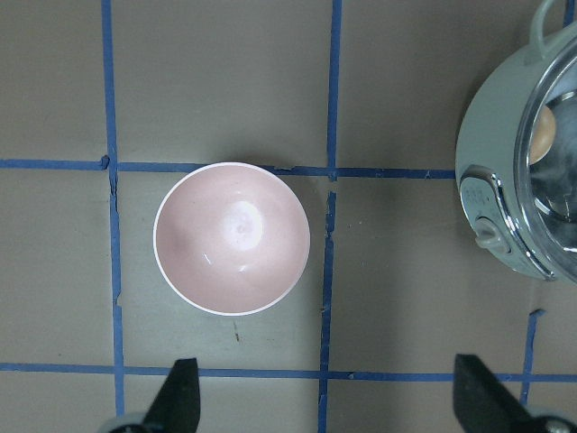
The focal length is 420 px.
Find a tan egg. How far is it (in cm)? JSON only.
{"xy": [545, 128], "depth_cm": 38.1}
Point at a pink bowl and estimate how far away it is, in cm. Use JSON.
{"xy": [233, 236], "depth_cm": 46.2}
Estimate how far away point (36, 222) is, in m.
0.46
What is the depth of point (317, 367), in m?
0.49
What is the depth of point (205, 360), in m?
0.49
